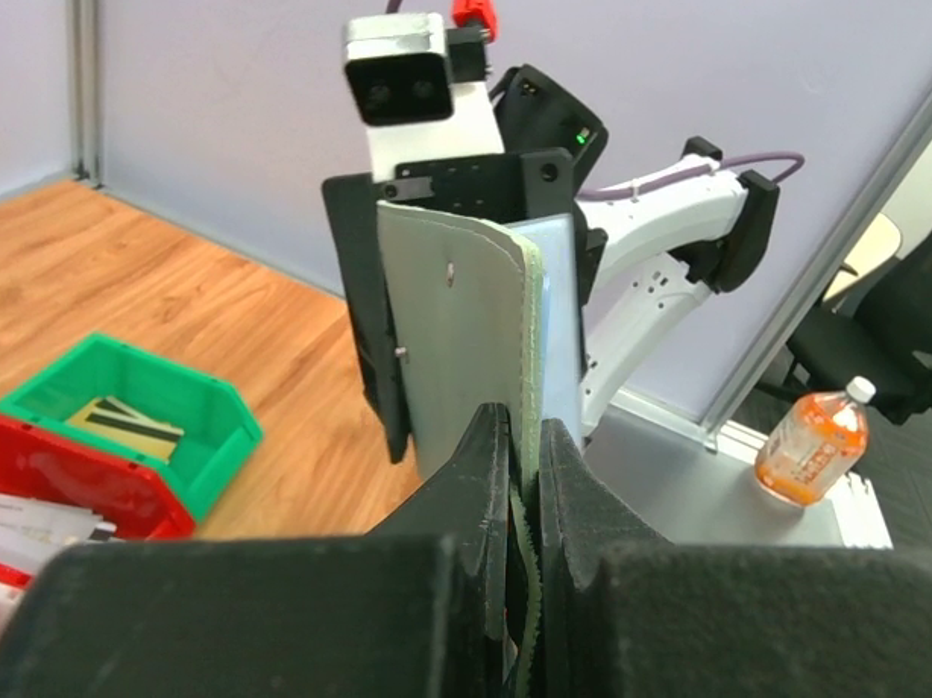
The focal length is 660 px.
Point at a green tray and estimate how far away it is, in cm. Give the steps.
Location: (173, 393)
Edge pixels: (54, 364), (239, 468)
Apparent span = sqrt((239 - 54)^2 + (468 - 364)^2) = 212 px
Actual span ≈ 18.4 cm
Distance from the camera = focal length * actual span / apparent span = 660 * 18.4 / 212 = 57.3 cm
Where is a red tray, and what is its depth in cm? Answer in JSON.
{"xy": [3, 455], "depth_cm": 53.0}
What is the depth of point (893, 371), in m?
2.45
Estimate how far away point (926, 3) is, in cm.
68.4
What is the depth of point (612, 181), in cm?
84.7
